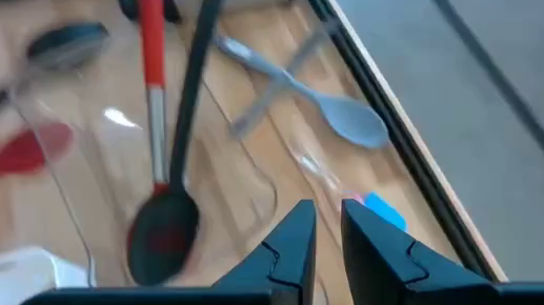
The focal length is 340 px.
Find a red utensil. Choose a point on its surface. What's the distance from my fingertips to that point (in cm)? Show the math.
Where the fingertips would meet: pixel (335, 217), depth ≈ 10.9 cm
Red utensil: pixel (19, 157), depth ≈ 39.1 cm
Forward = object depth - fingertip depth = 39.1 - 10.9 = 28.2 cm
Right of the fingertips ≈ -33.5 cm
Down from the fingertips ≈ -2.0 cm
Straight-line distance = √(forward² + right² + down²) = √(28.2² + (-33.5)² + (-2.0)²) = 43.8 cm
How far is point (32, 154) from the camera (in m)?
0.395
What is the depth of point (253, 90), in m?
0.467
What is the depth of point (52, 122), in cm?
41.8
